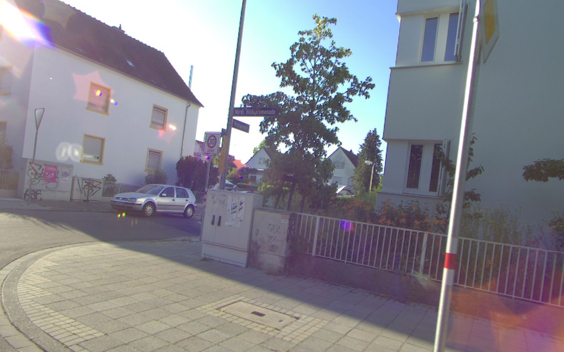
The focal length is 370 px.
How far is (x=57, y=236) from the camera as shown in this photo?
8710 millimetres

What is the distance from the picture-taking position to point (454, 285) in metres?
5.63

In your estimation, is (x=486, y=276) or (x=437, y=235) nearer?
(x=486, y=276)

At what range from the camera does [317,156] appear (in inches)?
308

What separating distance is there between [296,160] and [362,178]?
56190 millimetres

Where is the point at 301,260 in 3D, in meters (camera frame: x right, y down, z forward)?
(0.37, 1.52, 6.86)

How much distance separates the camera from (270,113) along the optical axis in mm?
7801

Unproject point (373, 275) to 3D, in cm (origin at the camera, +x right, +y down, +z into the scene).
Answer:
(154, 161, 619)

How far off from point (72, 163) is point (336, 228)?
18747 millimetres

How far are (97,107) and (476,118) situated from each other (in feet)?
76.2

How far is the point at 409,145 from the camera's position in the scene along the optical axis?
8926 millimetres

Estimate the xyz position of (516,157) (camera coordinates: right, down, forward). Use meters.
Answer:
(4.80, -0.36, 7.72)

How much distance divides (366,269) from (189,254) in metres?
3.77

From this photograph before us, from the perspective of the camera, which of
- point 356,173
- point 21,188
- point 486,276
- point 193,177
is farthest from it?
point 356,173

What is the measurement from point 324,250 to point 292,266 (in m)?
0.82

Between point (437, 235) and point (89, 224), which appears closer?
point (437, 235)

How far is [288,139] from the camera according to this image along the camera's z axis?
863 cm

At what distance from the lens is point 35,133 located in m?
19.0

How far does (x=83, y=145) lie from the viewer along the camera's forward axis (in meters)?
21.3

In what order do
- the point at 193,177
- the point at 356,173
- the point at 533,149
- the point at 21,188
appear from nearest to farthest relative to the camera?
the point at 533,149 → the point at 21,188 → the point at 193,177 → the point at 356,173

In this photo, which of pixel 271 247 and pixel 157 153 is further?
pixel 157 153

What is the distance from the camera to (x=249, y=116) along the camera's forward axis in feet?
26.7

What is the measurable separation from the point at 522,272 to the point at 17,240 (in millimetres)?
9335
